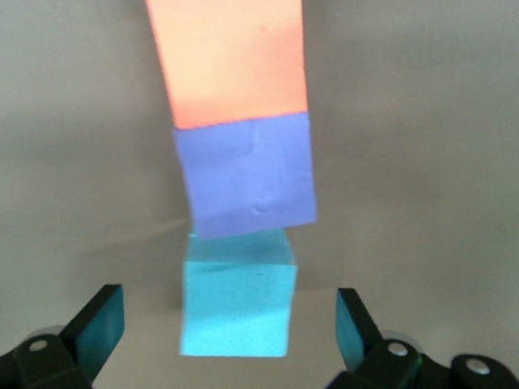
Question: My hand camera: how far up or down to the orange block at pixel (226, 20) from my aim? Answer in inches. Reply in plain English.
Answer: Around 4.8 inches up, I think.

Question: If the end effector should aim straight at the purple block at pixel (246, 169), what in-plane move is needed? Answer in inches. Reply in plain English.
Answer: Roughly 0.3 inches to the right and 2.4 inches up.

Question: In gripper-forward terms, how far away is the purple block at pixel (246, 169) from the tips? Answer in inches. Reply in plain English.
Answer: About 0.4 inches along the axis.

Question: how far till the fingertips are even with the light blue block at pixel (238, 277)
Answer in inches. Reply in plain English.
Answer: Around 1.0 inches to go.

